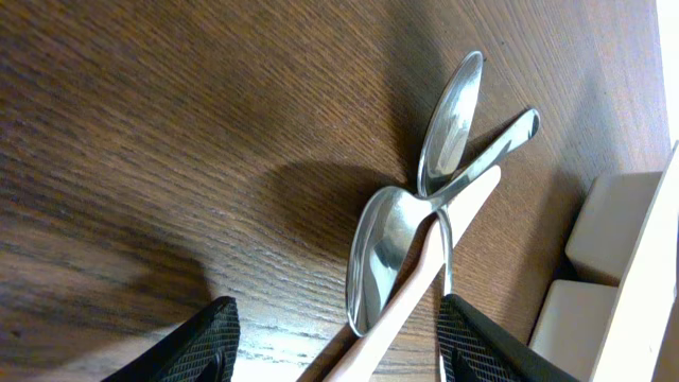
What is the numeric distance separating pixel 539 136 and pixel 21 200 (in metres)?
0.257

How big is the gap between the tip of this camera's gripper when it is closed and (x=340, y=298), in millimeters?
38

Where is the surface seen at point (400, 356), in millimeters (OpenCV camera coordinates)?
(29, 78, 164)

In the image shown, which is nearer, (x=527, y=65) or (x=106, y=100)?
(x=106, y=100)

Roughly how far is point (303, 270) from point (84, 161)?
0.232 feet

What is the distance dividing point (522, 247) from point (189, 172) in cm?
22.9

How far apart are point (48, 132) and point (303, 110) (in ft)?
0.210

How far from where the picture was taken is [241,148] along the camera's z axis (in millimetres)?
98

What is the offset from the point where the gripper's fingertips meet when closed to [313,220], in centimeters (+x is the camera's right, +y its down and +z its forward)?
(-0.8, -2.4, 2.3)

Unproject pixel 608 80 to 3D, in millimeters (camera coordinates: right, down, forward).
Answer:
(243, -102, 309)

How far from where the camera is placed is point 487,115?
0.596ft

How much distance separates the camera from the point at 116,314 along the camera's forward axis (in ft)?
0.275

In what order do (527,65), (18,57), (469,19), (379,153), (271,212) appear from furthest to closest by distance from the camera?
(527,65)
(469,19)
(379,153)
(271,212)
(18,57)

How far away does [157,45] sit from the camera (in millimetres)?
81

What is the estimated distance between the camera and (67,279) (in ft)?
0.251

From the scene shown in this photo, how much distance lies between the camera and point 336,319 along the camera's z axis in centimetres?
13.3

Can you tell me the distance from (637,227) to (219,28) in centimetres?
30.9

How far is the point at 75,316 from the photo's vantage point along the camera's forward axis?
79 millimetres

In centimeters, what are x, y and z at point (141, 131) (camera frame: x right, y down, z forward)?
(-4.7, -1.5, 8.1)

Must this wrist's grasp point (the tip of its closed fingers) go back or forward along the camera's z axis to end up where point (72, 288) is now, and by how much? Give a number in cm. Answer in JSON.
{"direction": "back", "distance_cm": 1.8}

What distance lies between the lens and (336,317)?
133 mm

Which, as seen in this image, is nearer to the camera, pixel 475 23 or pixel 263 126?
pixel 263 126

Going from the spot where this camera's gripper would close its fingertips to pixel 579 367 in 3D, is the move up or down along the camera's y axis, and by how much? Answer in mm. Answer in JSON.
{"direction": "down", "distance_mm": 89}

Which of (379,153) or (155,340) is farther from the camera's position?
(379,153)

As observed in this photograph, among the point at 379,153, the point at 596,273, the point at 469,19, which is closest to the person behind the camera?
the point at 379,153

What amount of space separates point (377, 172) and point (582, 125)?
0.244 metres

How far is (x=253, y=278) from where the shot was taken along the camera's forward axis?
0.107 meters
